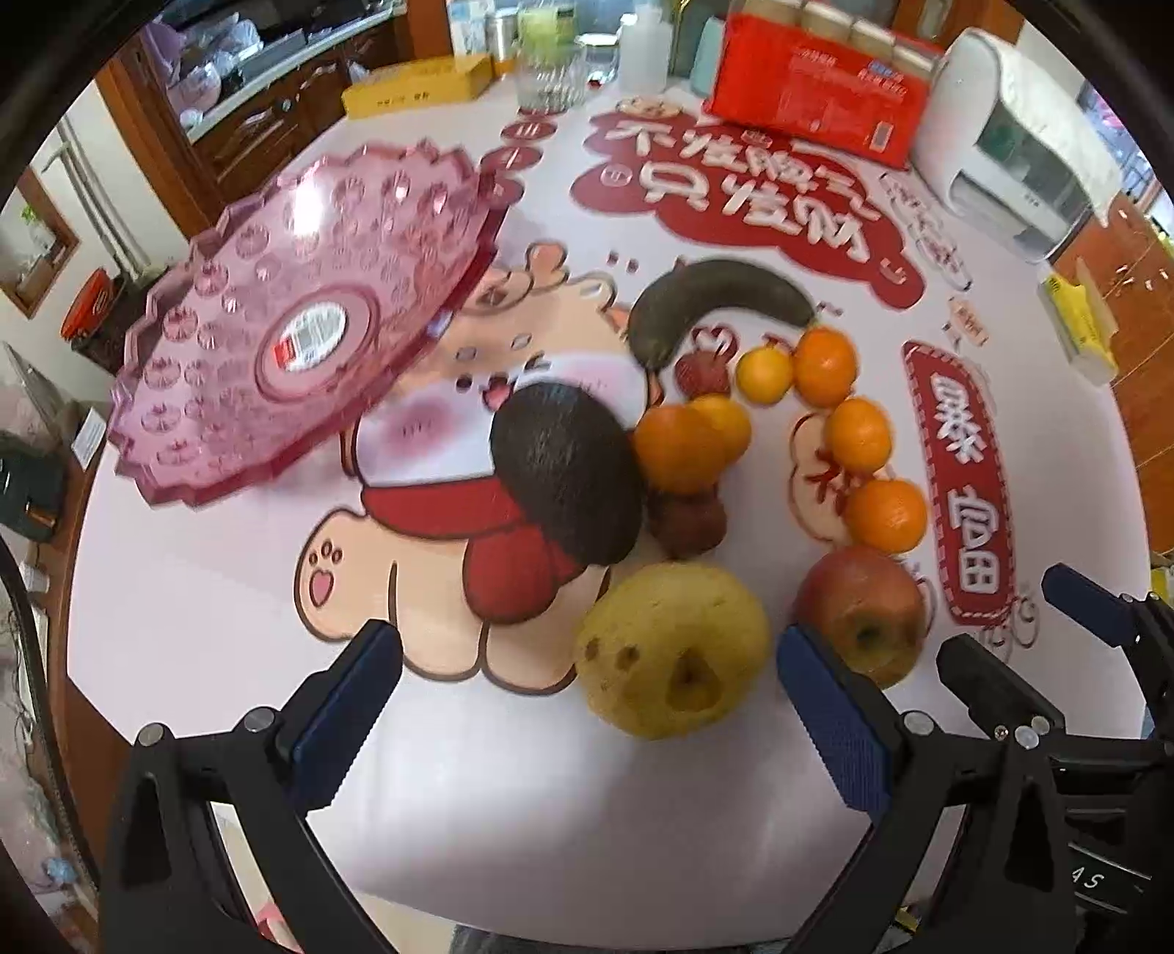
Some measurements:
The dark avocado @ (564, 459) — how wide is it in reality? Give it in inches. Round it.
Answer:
around 2 in
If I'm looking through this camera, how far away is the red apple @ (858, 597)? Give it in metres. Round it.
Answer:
around 0.15 m
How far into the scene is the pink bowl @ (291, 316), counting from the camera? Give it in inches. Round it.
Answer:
around 10 in
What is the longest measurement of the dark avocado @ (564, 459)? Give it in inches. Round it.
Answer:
around 3 in
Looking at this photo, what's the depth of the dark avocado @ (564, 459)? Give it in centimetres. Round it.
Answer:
around 17 cm
